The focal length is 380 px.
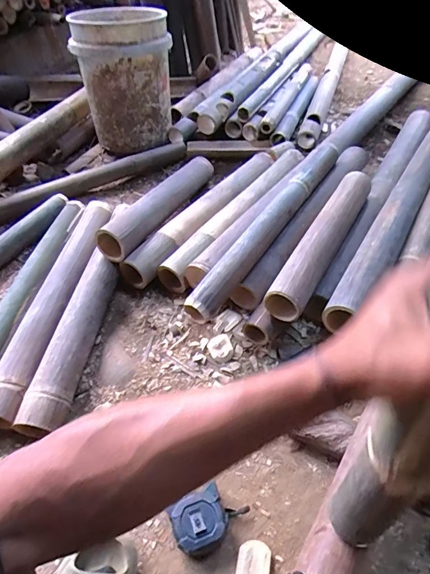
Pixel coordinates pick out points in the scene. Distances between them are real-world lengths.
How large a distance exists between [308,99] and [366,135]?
0.295 metres

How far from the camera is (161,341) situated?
32.37 inches

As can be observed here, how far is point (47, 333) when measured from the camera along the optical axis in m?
0.771

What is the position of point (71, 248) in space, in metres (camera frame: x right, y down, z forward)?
(-0.352, -0.094, 0.930)

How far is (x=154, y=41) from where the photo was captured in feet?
3.659

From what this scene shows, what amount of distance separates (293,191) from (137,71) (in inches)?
24.46

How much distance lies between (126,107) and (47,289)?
671 mm

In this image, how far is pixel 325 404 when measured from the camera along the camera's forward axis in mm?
243

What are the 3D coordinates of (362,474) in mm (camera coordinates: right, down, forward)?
(145, 184, 376)

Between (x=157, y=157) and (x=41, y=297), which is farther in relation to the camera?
(x=157, y=157)

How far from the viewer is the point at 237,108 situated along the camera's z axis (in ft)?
4.306

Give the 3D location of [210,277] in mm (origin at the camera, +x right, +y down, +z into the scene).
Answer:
(-9, -18, 755)

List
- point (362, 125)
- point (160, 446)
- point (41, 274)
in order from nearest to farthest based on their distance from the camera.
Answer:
point (160, 446)
point (41, 274)
point (362, 125)

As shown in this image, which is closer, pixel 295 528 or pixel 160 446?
pixel 160 446

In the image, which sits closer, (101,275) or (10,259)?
(101,275)

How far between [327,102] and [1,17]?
1225mm

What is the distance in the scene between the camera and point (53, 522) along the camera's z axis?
0.221 m

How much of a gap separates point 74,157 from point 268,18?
1709 mm

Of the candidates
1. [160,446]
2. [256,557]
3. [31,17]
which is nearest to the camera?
[160,446]

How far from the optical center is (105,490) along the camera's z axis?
228mm

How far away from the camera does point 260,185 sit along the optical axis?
1056mm

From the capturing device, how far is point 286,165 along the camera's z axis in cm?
111.3

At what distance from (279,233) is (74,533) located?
739 millimetres
